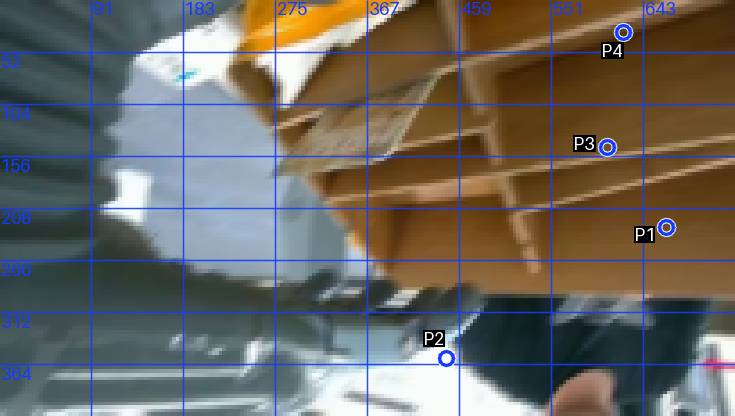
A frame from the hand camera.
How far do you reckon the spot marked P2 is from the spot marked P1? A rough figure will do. About 5571 millimetres.
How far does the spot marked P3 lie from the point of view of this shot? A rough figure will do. About 144 millimetres.
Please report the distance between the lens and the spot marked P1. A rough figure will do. About 191 millimetres.
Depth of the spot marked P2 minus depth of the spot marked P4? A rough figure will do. About 5119 millimetres.
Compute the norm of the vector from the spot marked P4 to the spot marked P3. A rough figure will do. About 52 millimetres.
